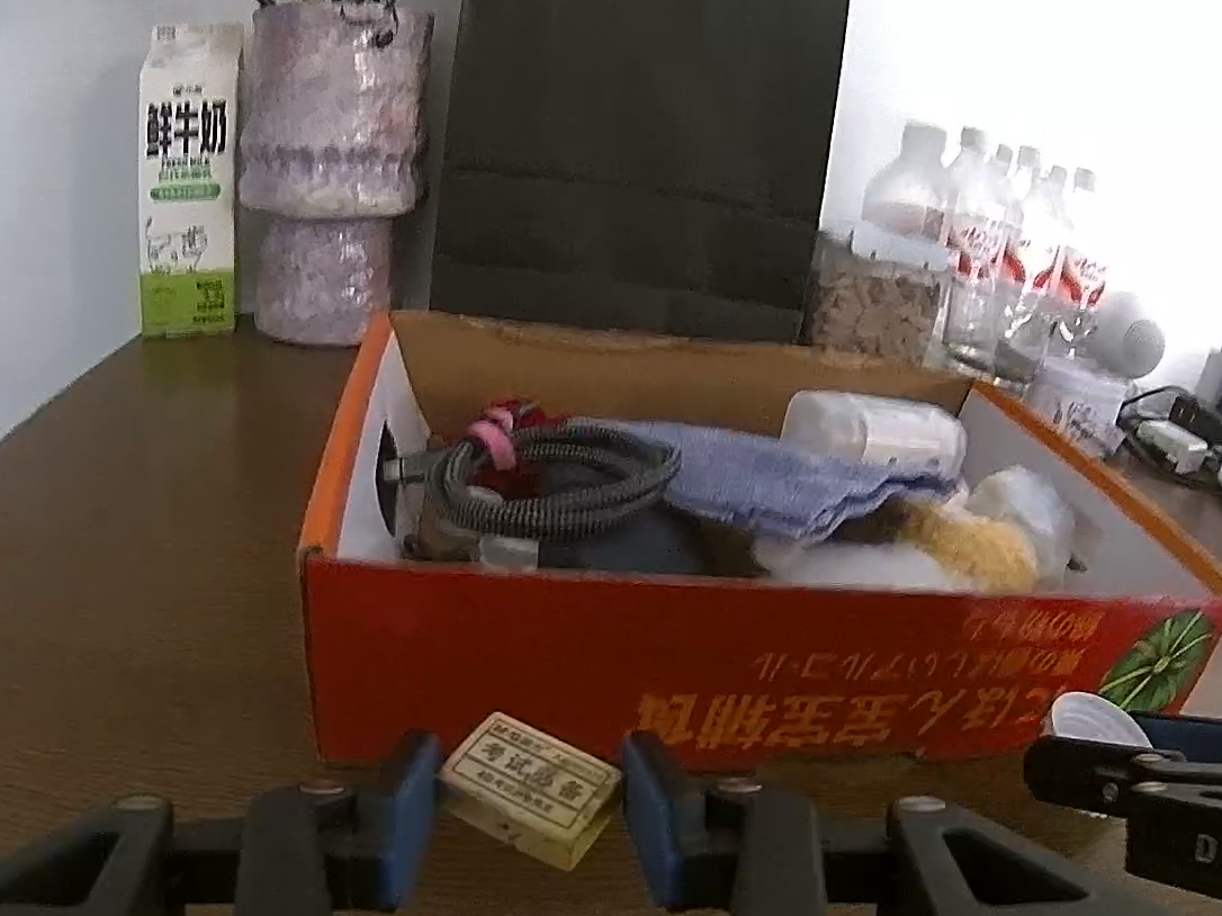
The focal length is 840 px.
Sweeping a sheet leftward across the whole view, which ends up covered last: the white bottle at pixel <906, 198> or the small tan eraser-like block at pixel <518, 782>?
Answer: the small tan eraser-like block
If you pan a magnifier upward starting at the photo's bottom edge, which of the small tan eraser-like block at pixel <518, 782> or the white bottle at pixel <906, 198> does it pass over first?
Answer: the small tan eraser-like block
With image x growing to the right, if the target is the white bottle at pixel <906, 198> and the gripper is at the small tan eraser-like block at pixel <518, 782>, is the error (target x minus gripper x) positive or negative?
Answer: positive
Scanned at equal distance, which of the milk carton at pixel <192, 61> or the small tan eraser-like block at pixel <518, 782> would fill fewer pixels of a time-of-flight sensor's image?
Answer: the small tan eraser-like block
